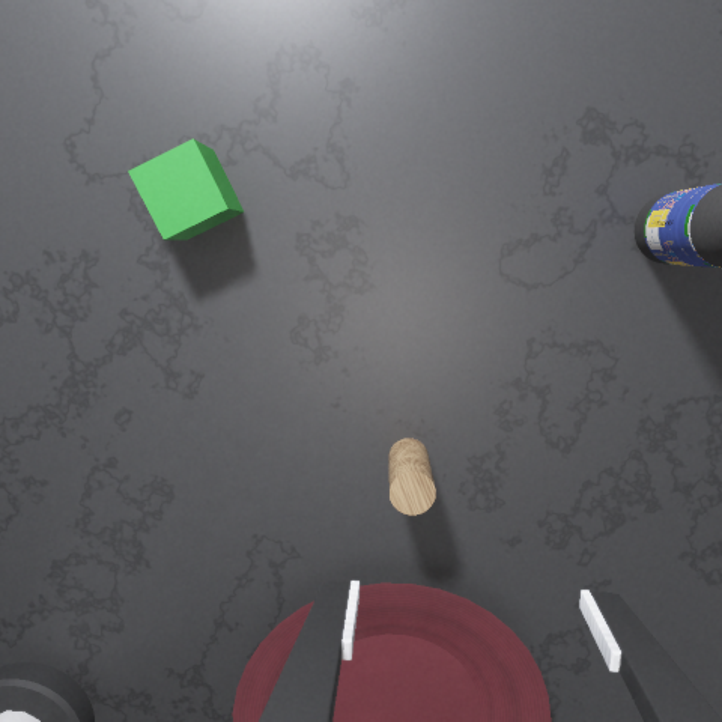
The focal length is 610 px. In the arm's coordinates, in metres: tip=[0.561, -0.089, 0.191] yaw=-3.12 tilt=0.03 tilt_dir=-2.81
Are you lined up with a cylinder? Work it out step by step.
Cylinder: pixel (411, 477)
Spot straight below the gripper: (420, 391)
Error right in the picture ≈ -0.008 m
Error up in the picture ≈ -0.035 m
Picture right, in the arm's axes = (cos(yaw), sin(yaw)) = (cos(-3.12), sin(-3.12)) = (-1.000, -0.022)
Picture up, in the arm's axes = (-sin(yaw), cos(yaw)) = (0.022, -1.000)
Move = error right × picture right + error up × picture up = -0.008 × (-1.000, -0.022) + (-0.035) × (0.022, -1.000) = (0.007, 0.035) m
Target = tip + move = (0.561, -0.089) + (0.007, 0.035) = (0.568, -0.054) m
Distance to move = √(0.007² + 0.035²) = 0.036 m
Lined up (within 0.02 m)? 0.036 ≥ 0.02, so no
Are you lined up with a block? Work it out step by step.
Block: pixel (187, 191)
Spot straight below the gripper: (420, 391)
Error right in the picture ≈ -0.134 m
Error up in the picture ≈ 0.119 m
Picture right, in the arm's axes = (cos(yaw), sin(yaw)) = (cos(-3.12), sin(-3.12)) = (-1.000, -0.022)
Picture up, in the arm's axes = (-sin(yaw), cos(yaw)) = (0.022, -1.000)
Move = error right × picture right + error up × picture up = -0.134 × (-1.000, -0.022) + 0.119 × (0.022, -1.000) = (0.137, -0.116) m
Target = tip + move = (0.561, -0.089) + (0.137, -0.116) = (0.698, -0.205) m
Distance to move = √(0.137² + (-0.116)²) = 0.180 m
Lined up (within 0.02 m)? 0.180 ≥ 0.02, so no
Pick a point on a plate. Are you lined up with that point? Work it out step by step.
Plate: pixel (412, 662)
Spot straight below the gripper: (420, 391)
Error right in the picture ≈ 0.001 m
Error up in the picture ≈ -0.194 m
Picture right, in the arm's axes = (cos(yaw), sin(yaw)) = (cos(-3.12), sin(-3.12)) = (-1.000, -0.022)
Picture up, in the arm's axes = (-sin(yaw), cos(yaw)) = (0.022, -1.000)
Move = error right × picture right + error up × picture up = 0.001 × (-1.000, -0.022) + (-0.194) × (0.022, -1.000) = (-0.005, 0.194) m
Target = tip + move = (0.561, -0.089) + (-0.005, 0.194) = (0.556, 0.105) m
Distance to move = √((-0.005)² + 0.194²) = 0.194 m
Lined up (within 0.02 m)? 0.194 ≥ 0.02, so no
